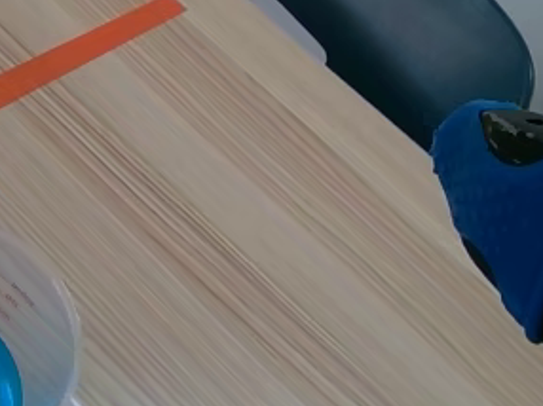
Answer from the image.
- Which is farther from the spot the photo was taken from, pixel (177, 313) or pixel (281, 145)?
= pixel (281, 145)
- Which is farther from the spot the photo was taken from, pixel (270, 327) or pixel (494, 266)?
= pixel (270, 327)
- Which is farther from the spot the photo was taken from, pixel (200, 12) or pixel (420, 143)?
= pixel (420, 143)
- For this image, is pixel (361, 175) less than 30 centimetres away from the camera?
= Nope.
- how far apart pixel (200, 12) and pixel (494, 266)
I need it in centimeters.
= 47.2
